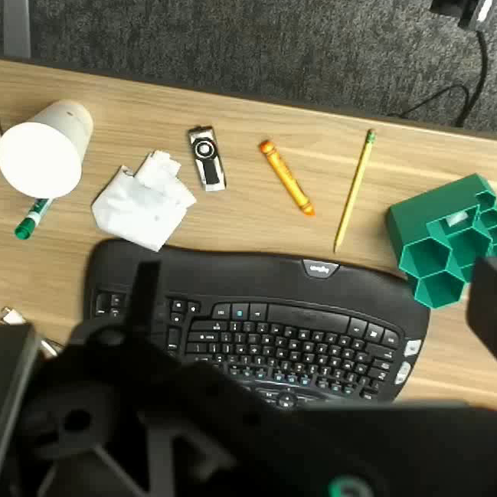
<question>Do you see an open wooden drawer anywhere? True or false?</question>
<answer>False</answer>
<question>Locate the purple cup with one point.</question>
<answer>No purple cup visible</answer>
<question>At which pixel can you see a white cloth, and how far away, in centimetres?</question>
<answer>(143,202), 71.6 cm</answer>
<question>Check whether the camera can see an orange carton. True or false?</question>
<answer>False</answer>
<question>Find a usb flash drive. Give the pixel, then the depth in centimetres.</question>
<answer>(208,158), 67.8 cm</answer>
